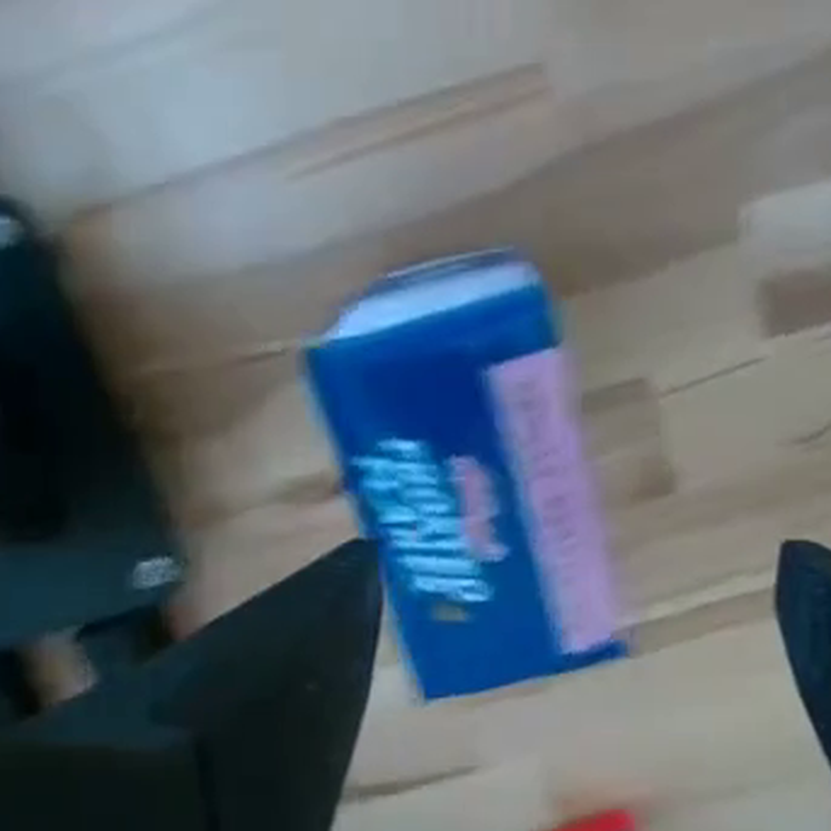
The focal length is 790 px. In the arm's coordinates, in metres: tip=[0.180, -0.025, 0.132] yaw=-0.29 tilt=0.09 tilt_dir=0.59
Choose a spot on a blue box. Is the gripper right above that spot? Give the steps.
Blue box: pixel (463, 473)
Going straight down, the gripper lands at: (566, 504)
Offset right in the picture ≈ -0.018 m
Offset up in the picture ≈ 0.006 m
Picture right, in the arm's axes = (cos(yaw), sin(yaw)) = (cos(-0.29), sin(-0.29)) = (0.958, -0.286)
Picture up, in the arm's axes = (-sin(yaw), cos(yaw)) = (0.286, 0.958)
Move = offset right × picture right + offset up × picture up = -0.018 × (0.958, -0.286) + 0.006 × (0.286, 0.958) = (-0.016, 0.011) m
Goal = tip + move = (0.180, -0.025) + (-0.016, 0.011) = (0.164, -0.014) m
Length of the move = √((-0.016)² + 0.011²) = 0.019 m
Lined up (within 0.02 m)? 0.019 < 0.02, so yes
